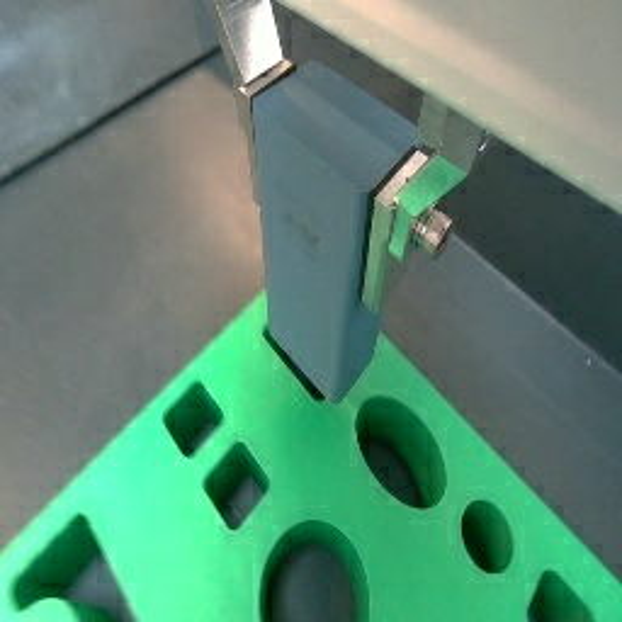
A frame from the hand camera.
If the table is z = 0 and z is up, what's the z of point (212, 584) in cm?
Its height is 5.0 centimeters.

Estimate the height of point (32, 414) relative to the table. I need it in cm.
Its height is 0.0 centimeters.

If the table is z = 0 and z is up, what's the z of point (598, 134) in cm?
Its height is 22.0 centimeters.

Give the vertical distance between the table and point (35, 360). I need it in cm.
It's 0.0 centimeters up.

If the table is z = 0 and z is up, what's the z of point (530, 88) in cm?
Its height is 22.1 centimeters.

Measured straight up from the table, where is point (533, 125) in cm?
Its height is 21.7 centimeters.

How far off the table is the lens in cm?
The camera is at 25.8 centimeters.

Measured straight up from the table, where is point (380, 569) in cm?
Its height is 5.0 centimeters.

